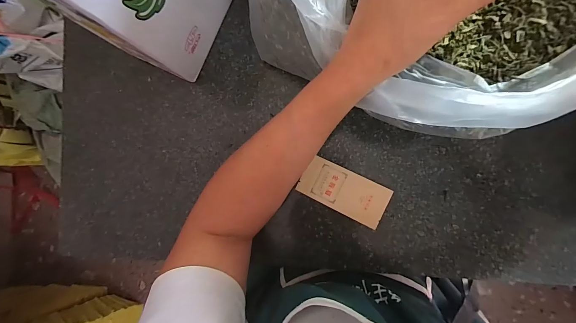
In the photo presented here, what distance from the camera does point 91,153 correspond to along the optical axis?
0.393 meters

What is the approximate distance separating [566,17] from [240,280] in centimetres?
37.2

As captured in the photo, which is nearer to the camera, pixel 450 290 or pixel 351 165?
pixel 351 165

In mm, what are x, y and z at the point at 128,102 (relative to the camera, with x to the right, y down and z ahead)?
(-225, -84, 383)

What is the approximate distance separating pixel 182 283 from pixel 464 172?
0.336 meters

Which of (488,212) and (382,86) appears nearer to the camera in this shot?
(382,86)

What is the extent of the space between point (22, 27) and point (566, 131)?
0.975 metres

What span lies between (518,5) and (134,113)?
448mm

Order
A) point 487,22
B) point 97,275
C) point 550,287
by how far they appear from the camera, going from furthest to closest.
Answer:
point 97,275 → point 550,287 → point 487,22

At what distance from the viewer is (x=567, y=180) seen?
12.59 inches

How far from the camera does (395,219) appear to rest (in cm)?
34.3

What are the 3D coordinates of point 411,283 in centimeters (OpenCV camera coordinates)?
(16.5, 16.3, 36.7)

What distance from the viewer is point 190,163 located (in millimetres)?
372

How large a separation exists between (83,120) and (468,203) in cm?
53.1

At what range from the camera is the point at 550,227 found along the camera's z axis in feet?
1.063

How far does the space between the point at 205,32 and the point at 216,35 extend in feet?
0.074

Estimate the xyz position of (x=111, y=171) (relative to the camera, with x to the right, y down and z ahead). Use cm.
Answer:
(-25.3, 1.4, 39.0)

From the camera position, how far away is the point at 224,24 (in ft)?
1.206

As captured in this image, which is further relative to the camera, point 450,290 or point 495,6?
point 450,290

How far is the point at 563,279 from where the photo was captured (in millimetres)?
323

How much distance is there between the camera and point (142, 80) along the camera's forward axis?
379 mm

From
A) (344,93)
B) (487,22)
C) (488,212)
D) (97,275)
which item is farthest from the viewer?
(97,275)

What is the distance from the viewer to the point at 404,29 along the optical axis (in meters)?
0.183
